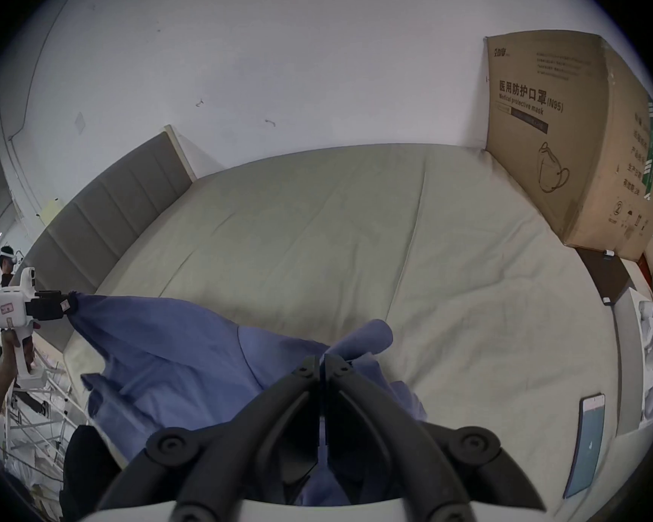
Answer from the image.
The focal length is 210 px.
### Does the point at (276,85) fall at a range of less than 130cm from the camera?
yes

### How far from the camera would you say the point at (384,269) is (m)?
approximately 0.34m

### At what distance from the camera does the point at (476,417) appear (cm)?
approximately 16cm

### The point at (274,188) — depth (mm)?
approximately 637mm

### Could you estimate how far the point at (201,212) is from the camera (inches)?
approximately 26in

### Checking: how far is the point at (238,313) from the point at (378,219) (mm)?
approximately 324mm

